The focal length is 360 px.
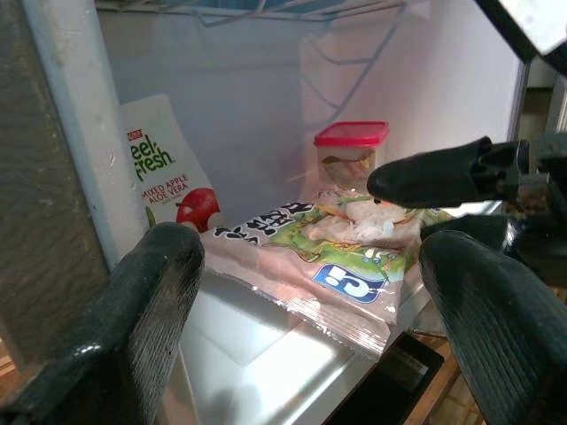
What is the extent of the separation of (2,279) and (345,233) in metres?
0.198

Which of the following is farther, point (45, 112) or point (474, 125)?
point (474, 125)

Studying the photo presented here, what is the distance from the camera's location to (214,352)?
0.624 feet

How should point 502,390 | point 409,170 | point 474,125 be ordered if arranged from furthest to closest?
point 474,125, point 409,170, point 502,390

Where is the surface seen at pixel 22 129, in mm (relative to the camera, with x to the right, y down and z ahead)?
(-54, -17, 73)

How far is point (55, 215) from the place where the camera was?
3.15 inches

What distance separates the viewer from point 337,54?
0.420 m

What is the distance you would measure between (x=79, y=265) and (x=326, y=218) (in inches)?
8.13

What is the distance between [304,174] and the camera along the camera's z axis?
0.444 metres

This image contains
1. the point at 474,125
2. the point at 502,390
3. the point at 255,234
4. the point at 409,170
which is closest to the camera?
the point at 502,390

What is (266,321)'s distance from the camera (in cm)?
20.7

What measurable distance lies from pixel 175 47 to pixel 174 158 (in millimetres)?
104

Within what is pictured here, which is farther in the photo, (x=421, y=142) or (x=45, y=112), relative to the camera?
(x=421, y=142)

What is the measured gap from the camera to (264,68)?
375 mm

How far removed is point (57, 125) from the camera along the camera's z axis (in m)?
0.077

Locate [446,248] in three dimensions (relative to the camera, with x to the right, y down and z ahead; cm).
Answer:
(4.1, 0.9, 9.1)

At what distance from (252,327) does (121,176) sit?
0.137 m

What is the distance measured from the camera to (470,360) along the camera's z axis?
77mm

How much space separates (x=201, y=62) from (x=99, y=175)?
26.5 centimetres

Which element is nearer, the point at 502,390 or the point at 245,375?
the point at 502,390

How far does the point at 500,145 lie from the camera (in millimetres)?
147

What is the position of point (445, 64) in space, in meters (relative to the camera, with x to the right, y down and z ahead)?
(0.161, -0.151, 0.358)

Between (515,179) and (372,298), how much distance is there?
0.291 feet
